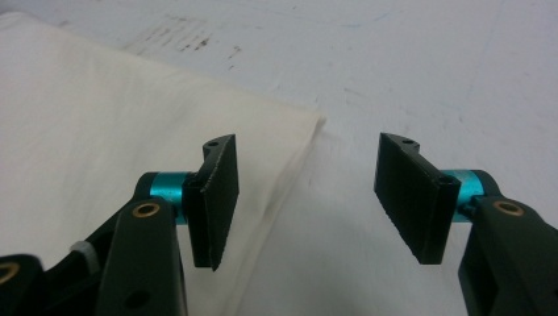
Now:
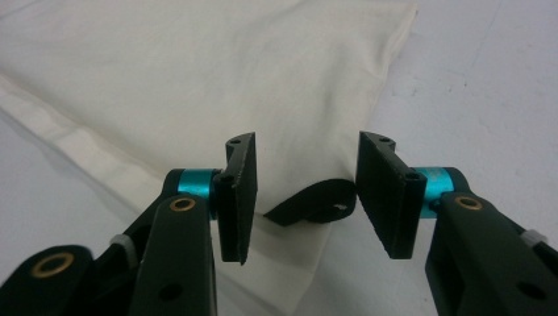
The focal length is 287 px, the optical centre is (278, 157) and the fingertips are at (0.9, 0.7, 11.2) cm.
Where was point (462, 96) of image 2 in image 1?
[458, 134]
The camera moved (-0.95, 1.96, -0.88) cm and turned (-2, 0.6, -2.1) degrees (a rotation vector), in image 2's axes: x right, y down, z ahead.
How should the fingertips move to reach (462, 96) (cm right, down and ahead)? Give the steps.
Same point in image 1: (458, 134)
Lens distortion: small
Without the rotation = (458, 134) rotated by (2, -0.6, 2.1) degrees = (455, 131)
Disparity in y = 131 - 96 = 35 px
Pixels from centre = 131 - 157 = -26 px
Depth = (focal length * move down - pixels from centre * move ahead) / disparity = (287 * 1.96 - (-26) * (-0.88)) / 35 = (562.52 - 22.88) / 35 = 539.64 / 35 = 15.4 cm
Right of the camera = (x - centre x) * depth / focal length = (462 - 278) * 15.4 / 287 = 9.9 cm
Down from the camera = (y - centre y) * depth / focal length = (96 - 157) * 15.4 / 287 = -3.3 cm
From the fingertips = (right, down, depth) - fingertips = (9.9, -3.3, 15.4) - (0.9, 0.7, 11.2) = (9.0, -4.0, 4.2) cm
Would closing now pinch that exact spot? no
